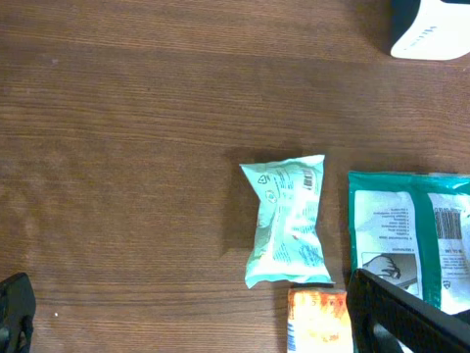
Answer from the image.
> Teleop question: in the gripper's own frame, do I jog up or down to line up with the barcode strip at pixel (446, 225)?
For pointing at the barcode strip at pixel (446, 225), the required vertical shift in the end effector's frame is down.
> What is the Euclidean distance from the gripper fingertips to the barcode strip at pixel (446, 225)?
Right now, the barcode strip at pixel (446, 225) is 34.4 cm from the gripper tips.
